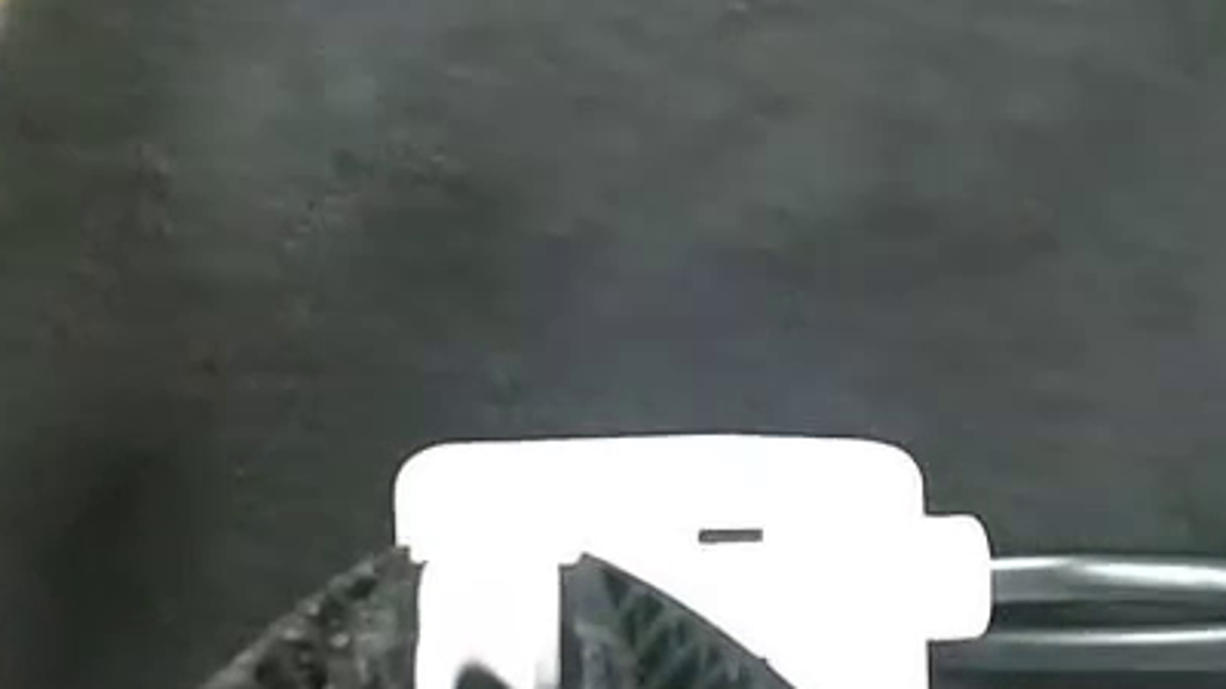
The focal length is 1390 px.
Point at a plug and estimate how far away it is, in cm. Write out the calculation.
Pixel: (697, 577)
Endpoints: (418, 605), (991, 576)
Size in the image = sqrt((991 - 418)**2 + (605 - 576)**2) = 574 px
True size ~ 5.4 cm
Depth = focal length * true size / size in the image = 1390 * 5.4 / 574 = 13.1 cm
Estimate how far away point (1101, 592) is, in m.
0.14
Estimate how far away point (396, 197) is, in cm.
14.6
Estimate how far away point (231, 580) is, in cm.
14.8
